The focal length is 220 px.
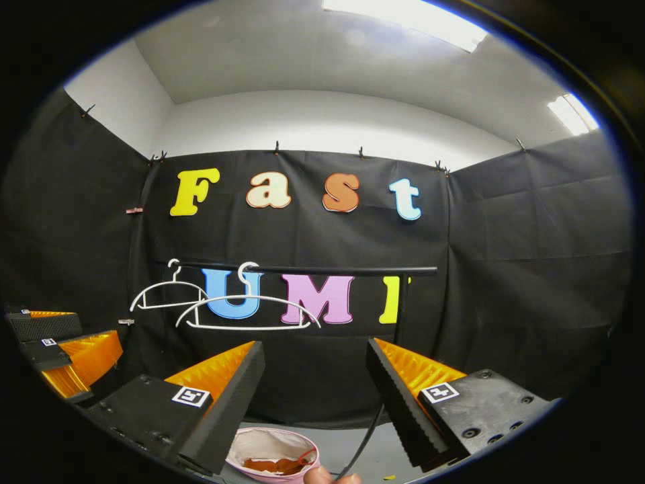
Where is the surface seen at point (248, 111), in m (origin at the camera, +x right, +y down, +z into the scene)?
(-0.649, -1.349, 1.527)

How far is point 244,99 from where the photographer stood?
1557 millimetres

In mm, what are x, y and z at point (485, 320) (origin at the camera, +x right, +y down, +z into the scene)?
(852, 447, 807)

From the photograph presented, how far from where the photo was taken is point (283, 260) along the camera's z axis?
1.032 meters

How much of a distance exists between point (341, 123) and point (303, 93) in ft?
2.054

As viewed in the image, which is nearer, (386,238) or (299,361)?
(299,361)

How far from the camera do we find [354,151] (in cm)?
123.2

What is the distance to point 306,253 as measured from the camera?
3.450ft

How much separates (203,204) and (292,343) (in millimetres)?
945

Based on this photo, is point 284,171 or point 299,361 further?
point 284,171

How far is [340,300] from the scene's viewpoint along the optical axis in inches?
39.78

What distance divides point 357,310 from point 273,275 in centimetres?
45.3

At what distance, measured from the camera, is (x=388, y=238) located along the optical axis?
3.641 ft

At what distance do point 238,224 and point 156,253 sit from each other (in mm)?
525

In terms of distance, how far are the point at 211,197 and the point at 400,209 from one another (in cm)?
104.4

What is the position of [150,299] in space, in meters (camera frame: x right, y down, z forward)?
(-0.916, 0.342, 0.839)

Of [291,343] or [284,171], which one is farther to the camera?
[284,171]

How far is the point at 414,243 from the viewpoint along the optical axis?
44.02 inches

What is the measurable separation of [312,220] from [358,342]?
29.43 inches

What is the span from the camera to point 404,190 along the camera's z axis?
1165 millimetres

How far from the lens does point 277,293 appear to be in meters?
0.988
